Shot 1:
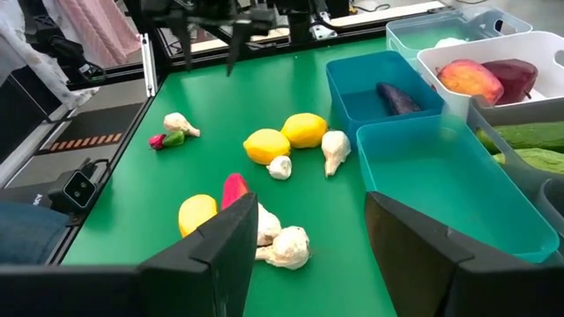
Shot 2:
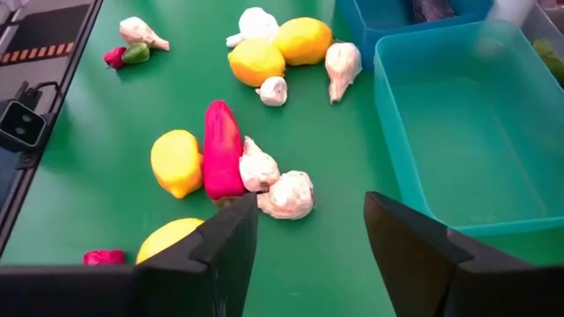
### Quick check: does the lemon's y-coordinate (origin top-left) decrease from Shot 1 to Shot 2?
Yes

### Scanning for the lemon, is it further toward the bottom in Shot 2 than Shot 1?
No

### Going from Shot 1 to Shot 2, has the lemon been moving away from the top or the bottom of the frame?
The bottom

